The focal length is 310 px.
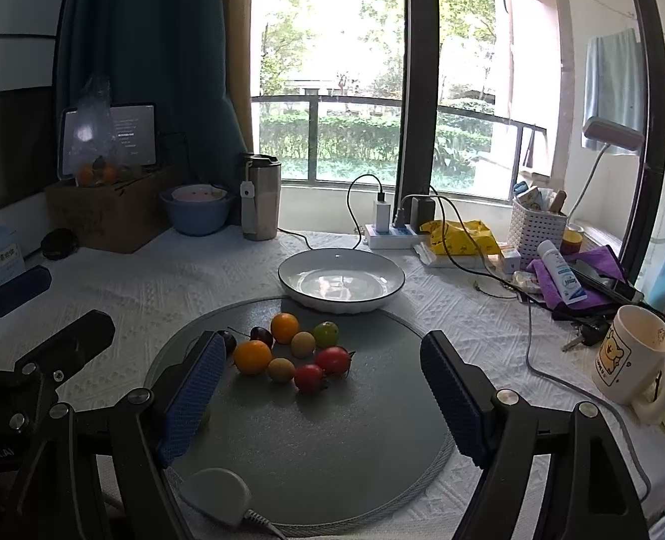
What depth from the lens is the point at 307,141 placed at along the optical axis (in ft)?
6.396

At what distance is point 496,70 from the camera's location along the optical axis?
1.620 m

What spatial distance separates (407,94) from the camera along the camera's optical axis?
590mm

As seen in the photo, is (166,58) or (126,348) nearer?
(126,348)

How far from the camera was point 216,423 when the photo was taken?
9.02 inches

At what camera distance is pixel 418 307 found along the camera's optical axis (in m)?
0.413

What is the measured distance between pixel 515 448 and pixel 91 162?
26.62 inches

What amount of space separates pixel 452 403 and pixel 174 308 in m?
0.381

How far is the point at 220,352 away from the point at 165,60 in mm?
731

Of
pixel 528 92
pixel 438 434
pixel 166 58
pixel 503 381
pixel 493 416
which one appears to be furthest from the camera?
pixel 528 92

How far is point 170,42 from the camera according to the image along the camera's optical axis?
1.593 feet

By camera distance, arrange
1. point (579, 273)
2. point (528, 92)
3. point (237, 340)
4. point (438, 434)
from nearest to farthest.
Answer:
point (438, 434)
point (237, 340)
point (579, 273)
point (528, 92)

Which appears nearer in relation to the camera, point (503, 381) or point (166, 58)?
point (503, 381)

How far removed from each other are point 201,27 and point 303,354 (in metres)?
0.591

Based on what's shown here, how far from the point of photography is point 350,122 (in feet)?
6.186

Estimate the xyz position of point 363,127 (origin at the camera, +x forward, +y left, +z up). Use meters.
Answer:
(1.890, -0.212, 0.942)

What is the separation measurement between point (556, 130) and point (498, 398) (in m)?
2.330

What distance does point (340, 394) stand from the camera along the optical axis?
0.272m

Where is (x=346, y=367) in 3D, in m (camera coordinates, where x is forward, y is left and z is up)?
(0.285, -0.014, -0.094)

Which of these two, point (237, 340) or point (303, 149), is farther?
point (303, 149)

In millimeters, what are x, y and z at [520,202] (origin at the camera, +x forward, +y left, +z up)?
(497, -357, 121)

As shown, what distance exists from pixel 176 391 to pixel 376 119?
2045 millimetres

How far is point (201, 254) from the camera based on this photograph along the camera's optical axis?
1.723 ft
